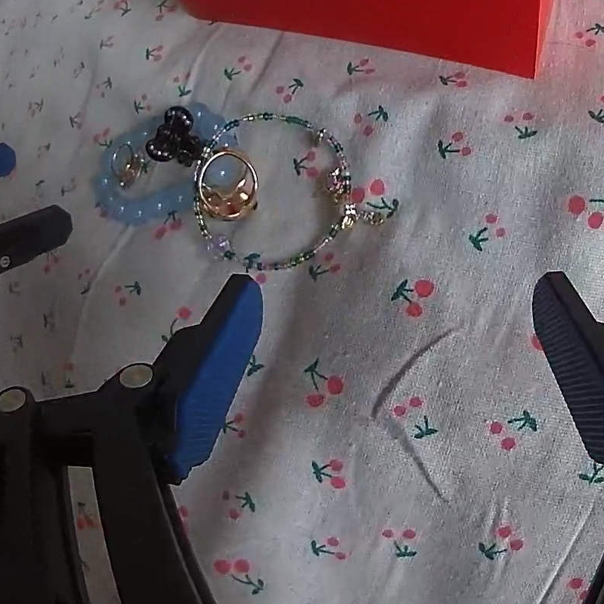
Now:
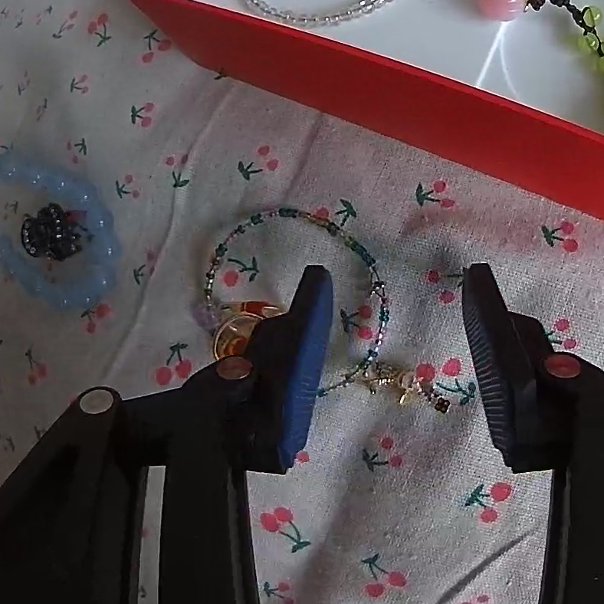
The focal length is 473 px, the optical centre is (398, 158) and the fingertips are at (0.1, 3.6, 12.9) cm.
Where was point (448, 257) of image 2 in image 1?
[368, 101]
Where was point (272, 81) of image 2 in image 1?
[249, 12]
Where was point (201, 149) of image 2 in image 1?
[199, 67]
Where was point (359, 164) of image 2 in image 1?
[307, 56]
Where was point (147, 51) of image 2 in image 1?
[159, 14]
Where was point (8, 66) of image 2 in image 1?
[44, 49]
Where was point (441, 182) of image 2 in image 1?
[365, 59]
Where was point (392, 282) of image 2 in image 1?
[329, 128]
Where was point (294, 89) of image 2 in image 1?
[263, 15]
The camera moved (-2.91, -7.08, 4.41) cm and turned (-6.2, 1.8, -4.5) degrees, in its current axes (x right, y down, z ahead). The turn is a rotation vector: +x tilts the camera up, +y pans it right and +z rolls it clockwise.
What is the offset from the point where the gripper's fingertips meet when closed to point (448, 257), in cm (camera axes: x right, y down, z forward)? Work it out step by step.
Same point in image 1: (368, 101)
Lens distortion: small
Corrected for the turn = (368, 101) rotated by (6.2, -1.8, 4.5) degrees = (359, 45)
Disparity in y = 45 − 257 = -212 px
Pixels from centre = 45 − 158 = -113 px
Depth = (focal length × move down − pixels from centre × move ahead) / disparity = (473 × (-7.08) − (-113) × 4.41) / (-212) = (-3348.84 − (-498.33)) / (-212) = -2850.51 / (-212) = 13.4 cm
Right of the camera = (x − centre x) × depth / focal length = (448 − 398) × 13.4 / 473 = 1.4 cm
Down from the camera = (y − centre y) × depth / focal length = (257 − 158) × 13.4 / 473 = 2.8 cm
From the fingertips = (right, down, depth) − fingertips = (1.4, 2.8, 13.4) − (0.1, 3.6, 12.9) = (1.3, -0.8, 0.5) cm
If I closed now, would that point be between the fingertips? maybe
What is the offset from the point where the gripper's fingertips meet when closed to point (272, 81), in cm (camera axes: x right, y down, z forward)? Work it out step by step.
Same point in image 1: (249, 12)
Lens distortion: too large to triangulate
Depth ≈ 14.7 cm
Right of the camera ≈ -4.1 cm
Down from the camera ≈ -2.5 cm
From the fingertips = (right, down, depth) − fingertips = (-4.1, -2.5, 14.7) − (0.1, 3.6, 12.9) = (-4.2, -6.1, 1.8) cm
If I closed now, would that point be between the fingertips? no
